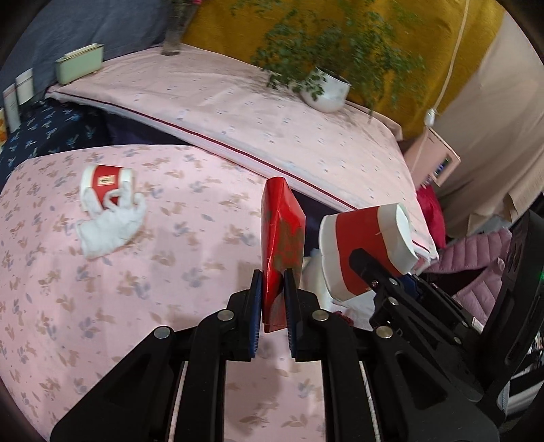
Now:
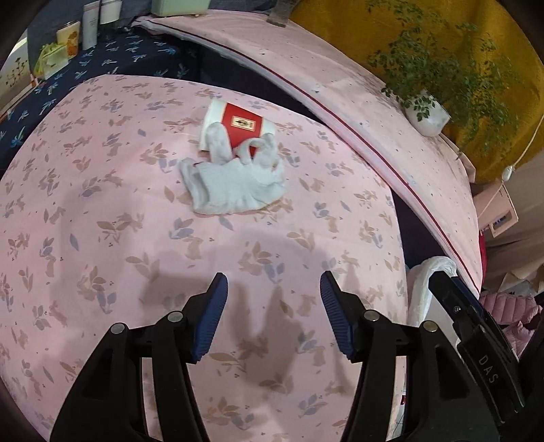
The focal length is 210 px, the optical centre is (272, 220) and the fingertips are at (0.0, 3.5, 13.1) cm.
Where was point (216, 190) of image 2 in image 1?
[93, 240]
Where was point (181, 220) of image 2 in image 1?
[80, 267]
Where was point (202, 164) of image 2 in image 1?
[81, 223]
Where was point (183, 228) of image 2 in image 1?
[82, 272]
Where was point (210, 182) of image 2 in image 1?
[88, 235]
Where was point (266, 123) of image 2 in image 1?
[123, 173]
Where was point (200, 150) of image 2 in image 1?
[84, 211]
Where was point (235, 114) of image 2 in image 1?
[100, 175]
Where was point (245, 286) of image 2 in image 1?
[123, 305]
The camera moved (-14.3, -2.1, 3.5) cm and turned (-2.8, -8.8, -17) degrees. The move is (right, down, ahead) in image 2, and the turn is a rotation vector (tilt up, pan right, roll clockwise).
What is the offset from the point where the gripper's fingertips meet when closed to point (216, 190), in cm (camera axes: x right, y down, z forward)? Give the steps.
Match in image 1: (93, 240)
Lens distortion: too large to triangulate
Depth ≈ 19.3 cm
Right of the camera ≈ -5.3 cm
Down from the camera ≈ -2.8 cm
From the fingertips = (right, down, depth) − fingertips = (-5.3, -2.8, 19.3) − (0.0, 3.5, 13.1) = (-5.3, -6.3, 6.2) cm
Between the fingers? no
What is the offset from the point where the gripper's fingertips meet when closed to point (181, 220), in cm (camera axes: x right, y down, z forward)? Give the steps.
Match in image 1: (80, 267)
Lens distortion: too large to triangulate
Depth ≈ 18.9 cm
Right of the camera ≈ -8.8 cm
Down from the camera ≈ 0.0 cm
From the fingertips = (right, down, depth) − fingertips = (-8.8, 0.0, 18.9) − (0.0, 3.5, 13.1) = (-8.8, -3.5, 5.8) cm
Between the fingers? no
